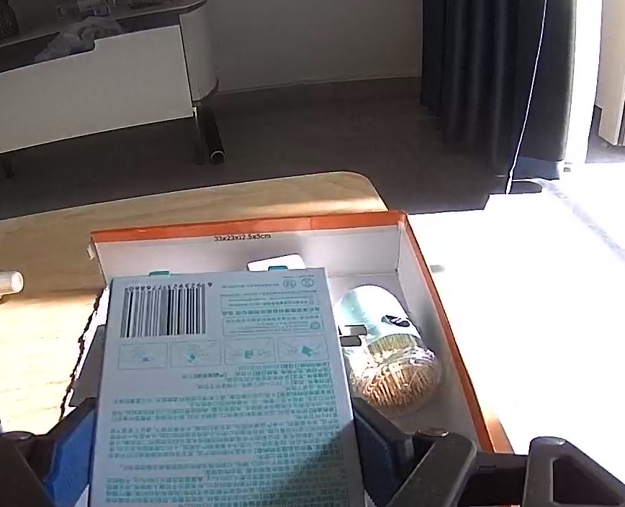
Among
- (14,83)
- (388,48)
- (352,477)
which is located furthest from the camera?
(388,48)

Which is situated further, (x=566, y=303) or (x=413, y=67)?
(x=413, y=67)

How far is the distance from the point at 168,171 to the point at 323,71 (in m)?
0.633

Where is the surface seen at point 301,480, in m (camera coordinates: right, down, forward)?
(-0.001, 0.050, 0.111)

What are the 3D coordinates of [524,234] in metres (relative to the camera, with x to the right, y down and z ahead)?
(0.474, -0.047, 1.134)

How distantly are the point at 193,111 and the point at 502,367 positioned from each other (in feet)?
2.932

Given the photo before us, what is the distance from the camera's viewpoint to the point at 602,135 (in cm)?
154.6

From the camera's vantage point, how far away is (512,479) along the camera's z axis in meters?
0.085

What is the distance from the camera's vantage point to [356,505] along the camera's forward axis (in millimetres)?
108

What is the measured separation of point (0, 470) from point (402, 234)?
33.0 cm

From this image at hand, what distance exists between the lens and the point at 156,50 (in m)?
1.114

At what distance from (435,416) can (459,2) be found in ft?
4.083

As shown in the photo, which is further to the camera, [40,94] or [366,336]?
[40,94]

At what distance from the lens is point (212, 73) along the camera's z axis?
140.5 centimetres

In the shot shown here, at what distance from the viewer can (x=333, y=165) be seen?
1385 mm

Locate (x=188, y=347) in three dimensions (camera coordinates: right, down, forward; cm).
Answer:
(-3.1, 2.4, 13.2)

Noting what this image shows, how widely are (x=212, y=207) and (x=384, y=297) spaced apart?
0.763ft

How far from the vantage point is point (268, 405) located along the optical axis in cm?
12.3

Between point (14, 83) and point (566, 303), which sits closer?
point (566, 303)

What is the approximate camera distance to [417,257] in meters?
0.336

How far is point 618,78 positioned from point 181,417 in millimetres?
1717

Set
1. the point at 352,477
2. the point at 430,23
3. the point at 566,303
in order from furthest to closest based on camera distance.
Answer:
the point at 430,23
the point at 566,303
the point at 352,477

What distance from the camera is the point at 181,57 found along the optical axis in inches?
45.09
